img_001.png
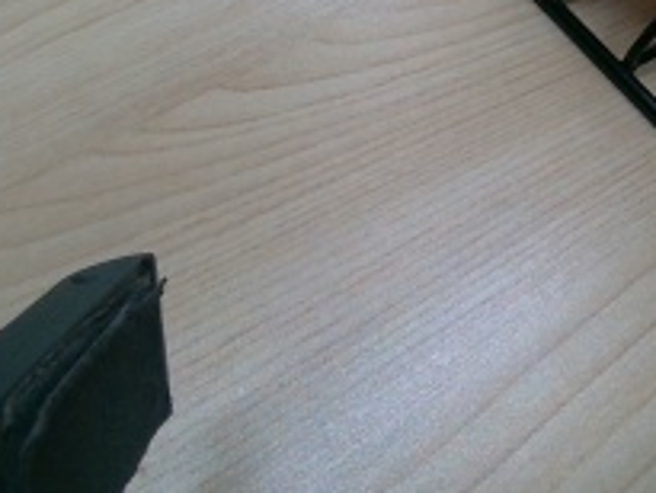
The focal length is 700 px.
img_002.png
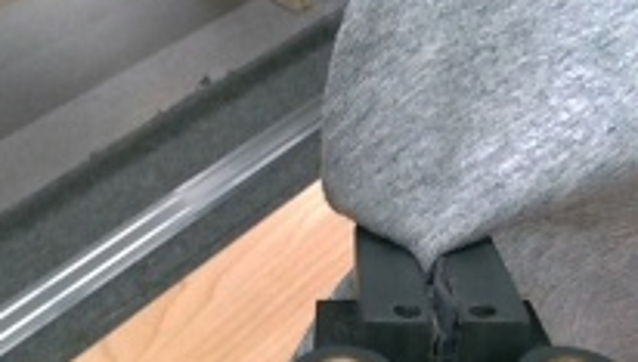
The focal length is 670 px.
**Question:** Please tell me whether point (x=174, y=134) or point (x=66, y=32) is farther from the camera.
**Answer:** point (x=66, y=32)

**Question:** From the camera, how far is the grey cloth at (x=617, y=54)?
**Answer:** 10.4cm

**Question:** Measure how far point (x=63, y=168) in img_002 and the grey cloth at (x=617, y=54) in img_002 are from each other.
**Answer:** 137.8cm

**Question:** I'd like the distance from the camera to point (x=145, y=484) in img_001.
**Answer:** 14.0cm

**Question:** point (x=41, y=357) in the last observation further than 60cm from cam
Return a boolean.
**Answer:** true

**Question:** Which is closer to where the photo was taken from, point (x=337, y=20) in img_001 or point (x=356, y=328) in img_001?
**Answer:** point (x=356, y=328) in img_001

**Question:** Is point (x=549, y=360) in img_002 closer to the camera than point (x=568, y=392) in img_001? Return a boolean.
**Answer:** true

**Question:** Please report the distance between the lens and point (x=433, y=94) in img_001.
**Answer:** 18.4cm

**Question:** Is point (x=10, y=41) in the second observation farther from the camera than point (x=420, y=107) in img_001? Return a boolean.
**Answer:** true

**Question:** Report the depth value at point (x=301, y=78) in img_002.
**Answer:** 150.0cm

